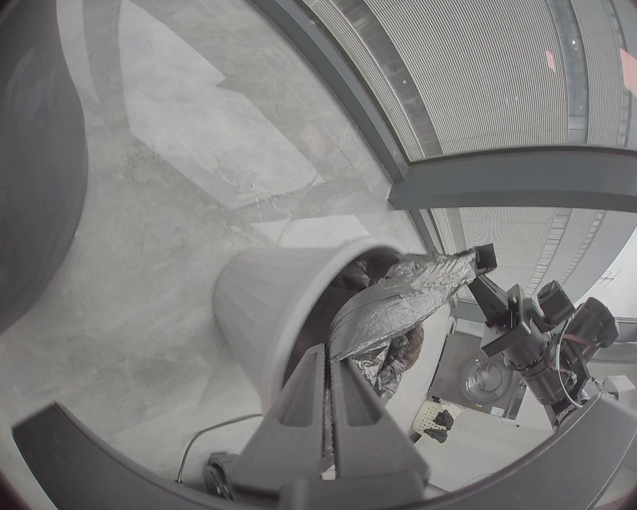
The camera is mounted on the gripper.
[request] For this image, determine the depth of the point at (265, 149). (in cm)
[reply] 32.6 cm
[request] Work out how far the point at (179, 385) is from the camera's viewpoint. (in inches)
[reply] 10.1 in
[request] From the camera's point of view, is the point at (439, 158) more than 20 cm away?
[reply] yes
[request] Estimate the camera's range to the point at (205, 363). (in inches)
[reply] 11.4 in
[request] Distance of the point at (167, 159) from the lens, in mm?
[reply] 225 mm
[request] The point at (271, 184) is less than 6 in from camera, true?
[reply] no
